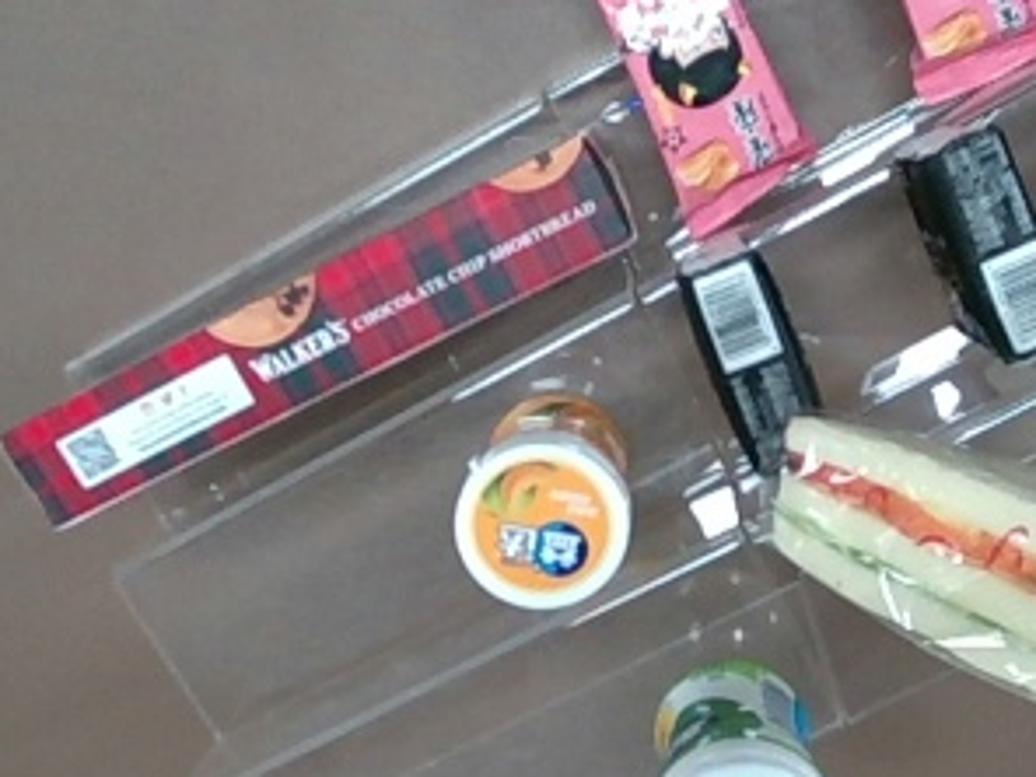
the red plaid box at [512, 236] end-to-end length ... 23.4 cm
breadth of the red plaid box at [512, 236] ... 4.0 cm
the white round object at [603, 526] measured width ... 5.5 cm
